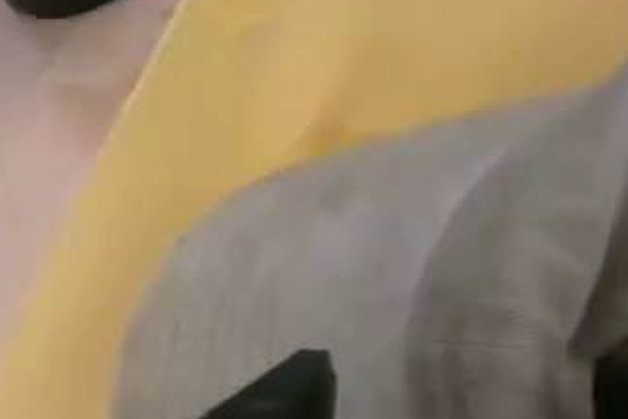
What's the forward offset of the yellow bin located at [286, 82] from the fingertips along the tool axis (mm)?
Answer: About 122 mm
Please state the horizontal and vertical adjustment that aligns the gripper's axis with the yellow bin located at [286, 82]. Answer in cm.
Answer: 5.2 cm to the left, 3.8 cm up
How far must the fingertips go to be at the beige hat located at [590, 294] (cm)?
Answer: About 2.7 cm
